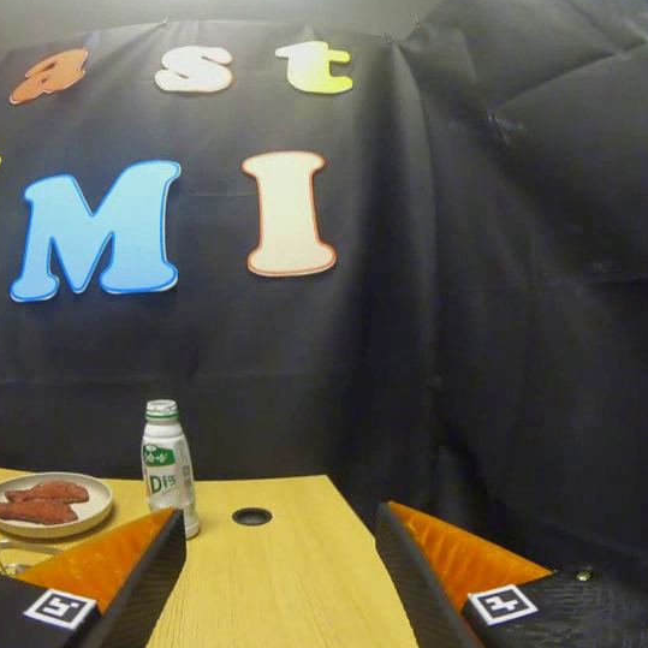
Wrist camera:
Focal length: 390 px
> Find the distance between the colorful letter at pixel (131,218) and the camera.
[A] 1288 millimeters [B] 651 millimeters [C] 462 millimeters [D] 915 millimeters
[B]
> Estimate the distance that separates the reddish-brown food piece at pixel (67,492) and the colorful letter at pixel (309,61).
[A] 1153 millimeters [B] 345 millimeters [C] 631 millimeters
[A]
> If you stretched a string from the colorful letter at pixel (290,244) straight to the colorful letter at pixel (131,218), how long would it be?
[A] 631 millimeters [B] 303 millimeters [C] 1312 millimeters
[B]
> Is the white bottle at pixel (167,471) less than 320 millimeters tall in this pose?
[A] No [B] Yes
[B]
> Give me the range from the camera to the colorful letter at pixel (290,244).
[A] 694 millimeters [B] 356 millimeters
[A]
